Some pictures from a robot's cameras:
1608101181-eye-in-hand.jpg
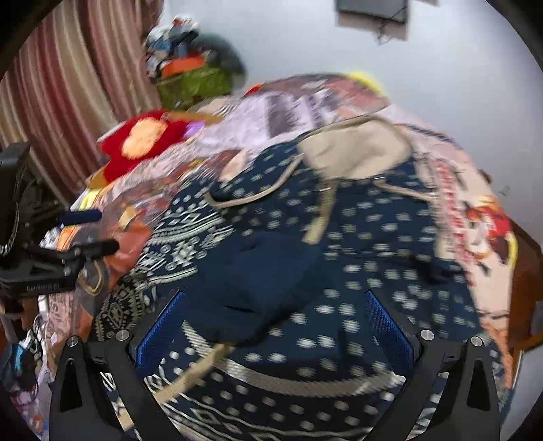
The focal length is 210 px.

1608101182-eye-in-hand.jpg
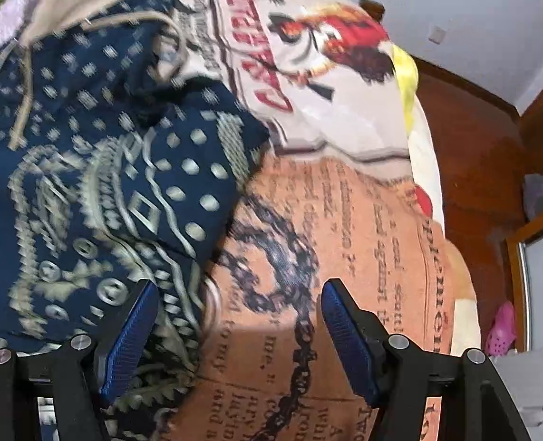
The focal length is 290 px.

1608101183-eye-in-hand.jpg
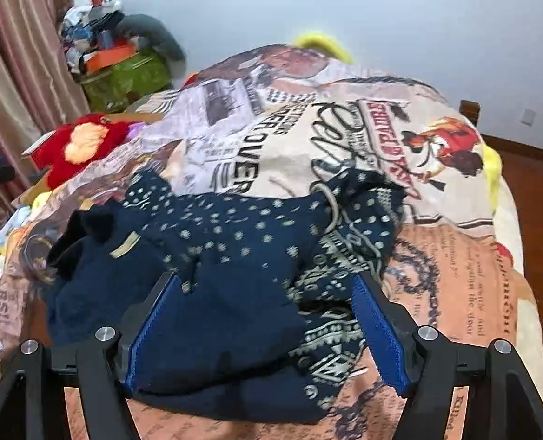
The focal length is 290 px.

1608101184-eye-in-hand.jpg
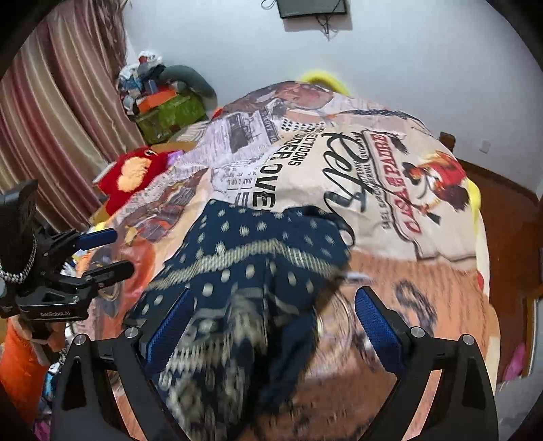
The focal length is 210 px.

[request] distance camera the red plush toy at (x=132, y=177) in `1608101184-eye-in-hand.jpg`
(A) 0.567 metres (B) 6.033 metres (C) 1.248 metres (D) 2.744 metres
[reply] A
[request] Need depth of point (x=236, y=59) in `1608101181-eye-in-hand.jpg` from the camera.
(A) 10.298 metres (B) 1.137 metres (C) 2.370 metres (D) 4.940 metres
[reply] B
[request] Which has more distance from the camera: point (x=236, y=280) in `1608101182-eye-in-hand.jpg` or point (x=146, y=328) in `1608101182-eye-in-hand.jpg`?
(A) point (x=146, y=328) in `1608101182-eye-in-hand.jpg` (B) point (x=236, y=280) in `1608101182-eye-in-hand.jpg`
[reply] B
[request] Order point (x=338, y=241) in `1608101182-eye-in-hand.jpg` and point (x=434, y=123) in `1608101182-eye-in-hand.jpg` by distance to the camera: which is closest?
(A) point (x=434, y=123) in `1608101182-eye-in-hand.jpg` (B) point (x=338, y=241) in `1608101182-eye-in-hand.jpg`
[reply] B
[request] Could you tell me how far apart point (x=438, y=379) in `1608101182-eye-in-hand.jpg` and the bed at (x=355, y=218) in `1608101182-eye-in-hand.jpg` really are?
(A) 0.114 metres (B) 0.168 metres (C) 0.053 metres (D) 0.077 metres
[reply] A
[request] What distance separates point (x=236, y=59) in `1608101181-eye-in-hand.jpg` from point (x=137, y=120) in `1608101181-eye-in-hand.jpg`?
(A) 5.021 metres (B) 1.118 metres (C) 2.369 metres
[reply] B
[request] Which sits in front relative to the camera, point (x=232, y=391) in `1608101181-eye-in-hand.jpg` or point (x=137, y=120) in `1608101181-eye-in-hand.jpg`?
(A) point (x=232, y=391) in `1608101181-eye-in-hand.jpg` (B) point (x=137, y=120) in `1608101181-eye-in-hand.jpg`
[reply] A
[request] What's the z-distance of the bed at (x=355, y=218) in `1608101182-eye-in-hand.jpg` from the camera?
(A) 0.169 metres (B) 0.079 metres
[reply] A
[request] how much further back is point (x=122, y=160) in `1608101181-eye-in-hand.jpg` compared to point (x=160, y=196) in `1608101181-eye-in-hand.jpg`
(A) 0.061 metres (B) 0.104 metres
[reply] B
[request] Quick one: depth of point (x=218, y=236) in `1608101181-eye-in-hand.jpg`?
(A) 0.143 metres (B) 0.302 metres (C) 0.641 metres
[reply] B
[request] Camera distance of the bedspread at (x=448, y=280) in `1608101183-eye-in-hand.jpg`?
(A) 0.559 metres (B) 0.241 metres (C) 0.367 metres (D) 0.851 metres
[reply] B
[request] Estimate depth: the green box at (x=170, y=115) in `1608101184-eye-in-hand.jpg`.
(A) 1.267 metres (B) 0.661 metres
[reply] A
